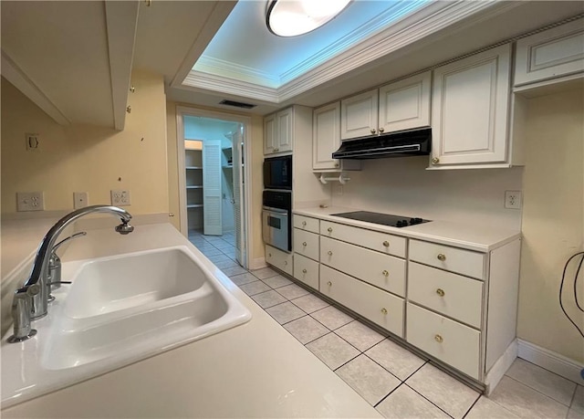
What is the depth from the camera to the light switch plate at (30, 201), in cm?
164.9
